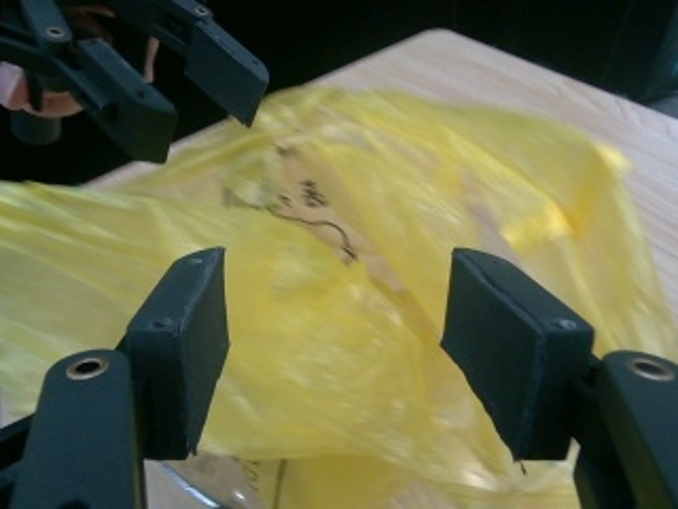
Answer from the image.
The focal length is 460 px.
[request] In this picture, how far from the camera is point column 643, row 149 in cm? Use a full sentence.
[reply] The depth of point column 643, row 149 is 40.7 cm.
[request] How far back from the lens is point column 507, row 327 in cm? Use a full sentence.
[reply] The scene depth at point column 507, row 327 is 7.5 cm.
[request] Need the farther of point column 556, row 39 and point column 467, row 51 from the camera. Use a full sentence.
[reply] Between point column 467, row 51 and point column 556, row 39, the one that lies farther from the camera is point column 556, row 39.
